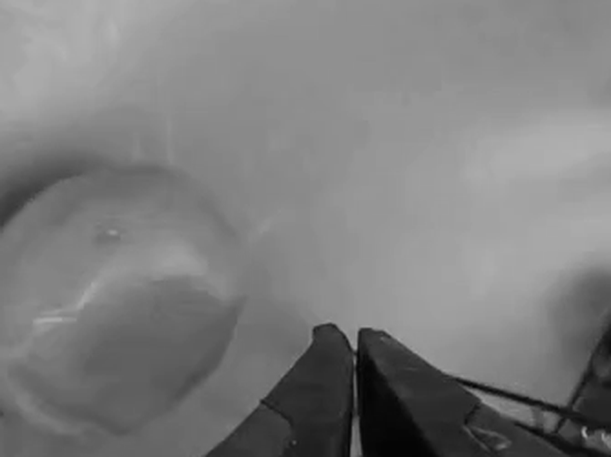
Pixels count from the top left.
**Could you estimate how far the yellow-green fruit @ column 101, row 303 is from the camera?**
94 millimeters.

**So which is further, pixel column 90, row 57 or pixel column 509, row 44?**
Pixel column 509, row 44.

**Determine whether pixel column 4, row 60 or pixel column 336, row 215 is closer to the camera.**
Pixel column 4, row 60.

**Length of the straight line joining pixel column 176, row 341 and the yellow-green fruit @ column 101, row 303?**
17 millimeters.

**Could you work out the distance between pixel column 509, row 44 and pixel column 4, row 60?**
166 millimeters.

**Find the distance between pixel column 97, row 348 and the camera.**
96 millimeters.

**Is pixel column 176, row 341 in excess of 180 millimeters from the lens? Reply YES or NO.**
NO.

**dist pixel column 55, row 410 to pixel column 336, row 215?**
99 millimeters.

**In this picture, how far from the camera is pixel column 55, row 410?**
96 millimeters.

